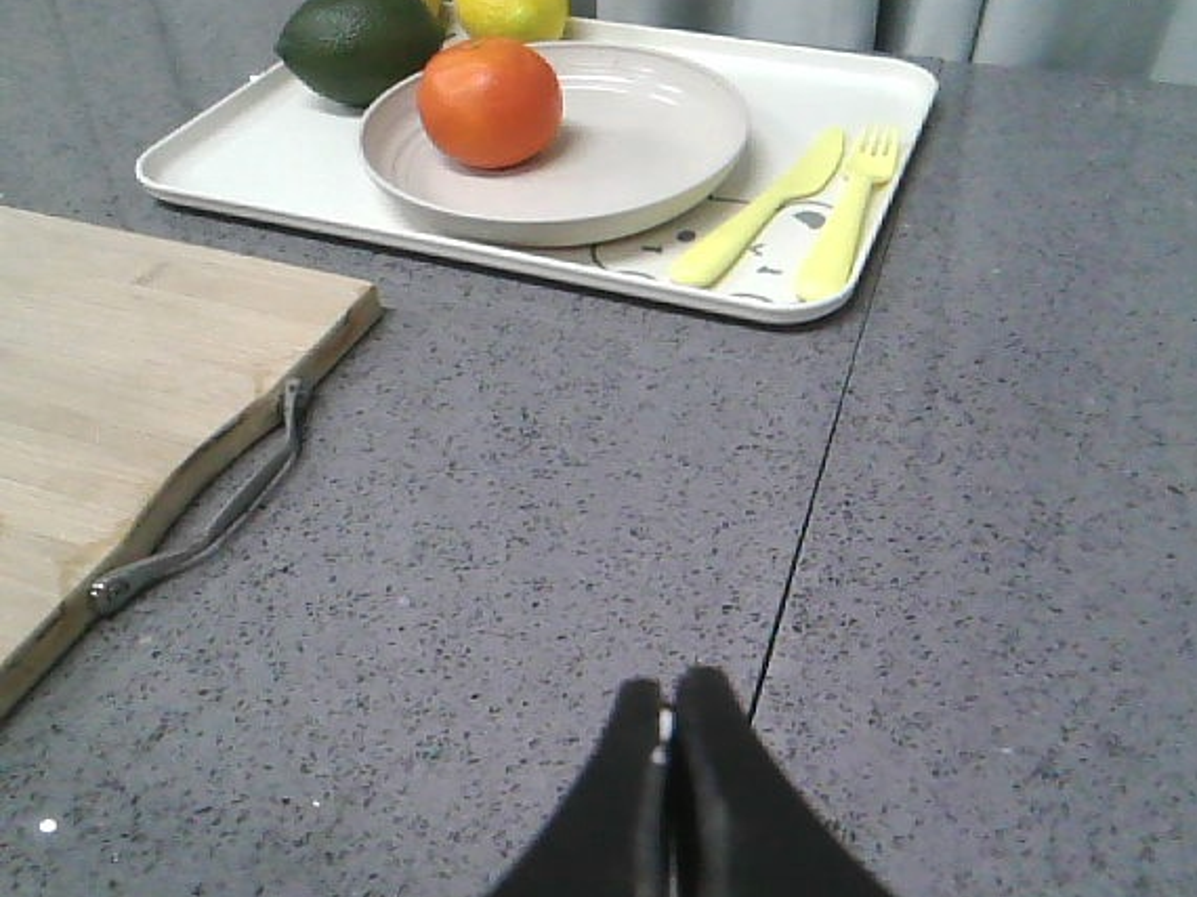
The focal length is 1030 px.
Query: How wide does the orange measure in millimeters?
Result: Around 71 millimetres, I'd say.
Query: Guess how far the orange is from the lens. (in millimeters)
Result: Estimated at 503 millimetres.
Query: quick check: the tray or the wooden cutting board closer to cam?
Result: It's the wooden cutting board.
